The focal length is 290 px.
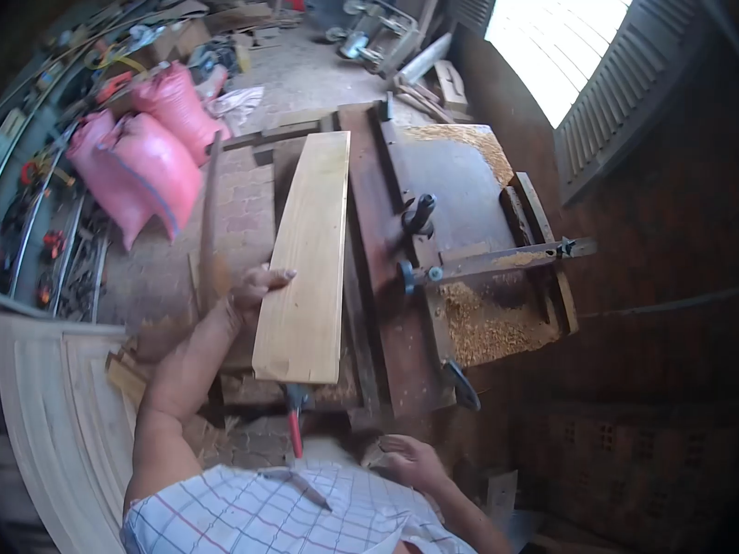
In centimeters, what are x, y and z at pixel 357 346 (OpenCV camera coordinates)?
(-2.6, 15.8, 63.2)

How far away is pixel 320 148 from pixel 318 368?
55.9cm

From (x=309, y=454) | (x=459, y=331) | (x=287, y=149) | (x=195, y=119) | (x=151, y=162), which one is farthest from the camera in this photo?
(x=195, y=119)

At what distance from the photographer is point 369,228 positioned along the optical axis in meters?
0.70

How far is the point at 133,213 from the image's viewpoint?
1.36 metres

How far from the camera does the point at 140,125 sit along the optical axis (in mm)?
1021

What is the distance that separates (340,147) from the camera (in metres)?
0.68

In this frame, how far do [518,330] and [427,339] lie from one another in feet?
0.86

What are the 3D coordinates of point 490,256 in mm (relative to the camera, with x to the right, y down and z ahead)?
(283, -46, 624)

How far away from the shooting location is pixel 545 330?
25.25 inches

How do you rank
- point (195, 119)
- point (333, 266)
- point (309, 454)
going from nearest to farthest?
1. point (333, 266)
2. point (309, 454)
3. point (195, 119)

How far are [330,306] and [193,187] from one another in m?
1.59

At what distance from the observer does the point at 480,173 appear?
804 mm

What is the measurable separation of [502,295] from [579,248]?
0.27 metres

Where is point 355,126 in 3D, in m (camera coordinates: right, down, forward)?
(-0.042, -0.475, 0.809)

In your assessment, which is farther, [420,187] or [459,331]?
[420,187]

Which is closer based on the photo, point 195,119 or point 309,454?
point 309,454

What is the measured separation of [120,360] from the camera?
1062 mm

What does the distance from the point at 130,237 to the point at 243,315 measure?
5.755 feet

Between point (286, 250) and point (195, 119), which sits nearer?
point (286, 250)

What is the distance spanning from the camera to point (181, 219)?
57.49 inches

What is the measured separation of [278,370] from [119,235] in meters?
1.96

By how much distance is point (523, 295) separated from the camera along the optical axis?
0.69 meters
